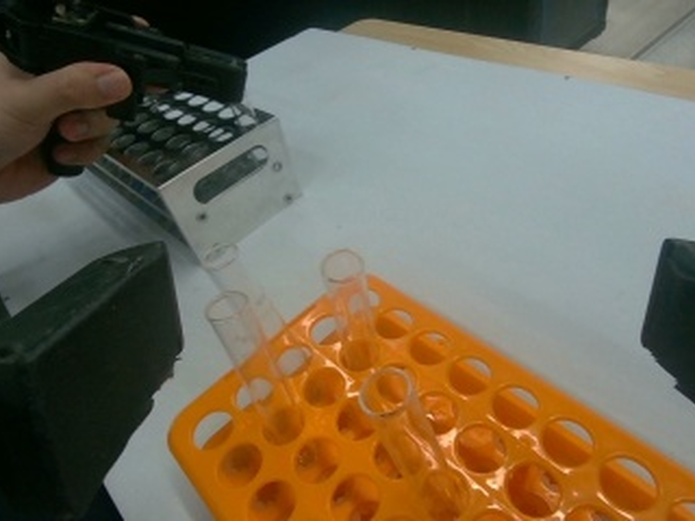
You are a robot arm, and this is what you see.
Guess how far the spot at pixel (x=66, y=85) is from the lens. It's about 28cm away.
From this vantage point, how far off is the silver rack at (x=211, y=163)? Approximately 33cm.
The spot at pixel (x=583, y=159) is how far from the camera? That's 36cm.
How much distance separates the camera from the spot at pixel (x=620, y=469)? Depth: 16cm.
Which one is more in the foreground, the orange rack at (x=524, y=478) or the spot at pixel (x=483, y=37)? It looks like the orange rack at (x=524, y=478) is nearer.
